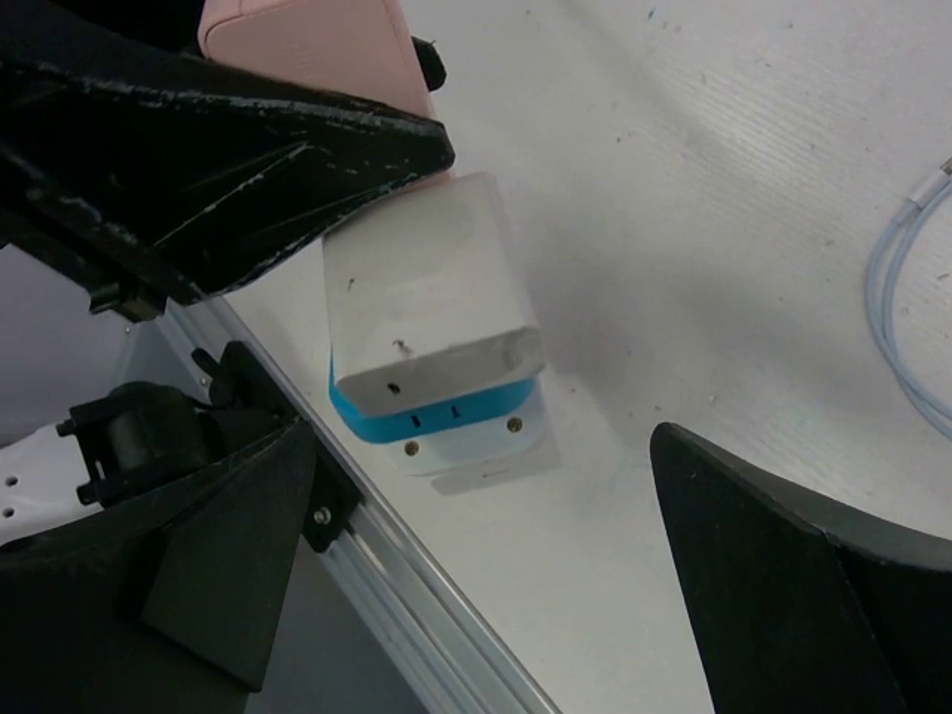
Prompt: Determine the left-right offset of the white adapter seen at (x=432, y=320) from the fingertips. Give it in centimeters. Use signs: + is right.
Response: -1.3

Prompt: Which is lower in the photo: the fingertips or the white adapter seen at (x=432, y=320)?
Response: the fingertips

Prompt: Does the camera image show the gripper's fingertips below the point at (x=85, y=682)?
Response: no

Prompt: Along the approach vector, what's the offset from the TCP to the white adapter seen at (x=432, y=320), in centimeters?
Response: 2.2

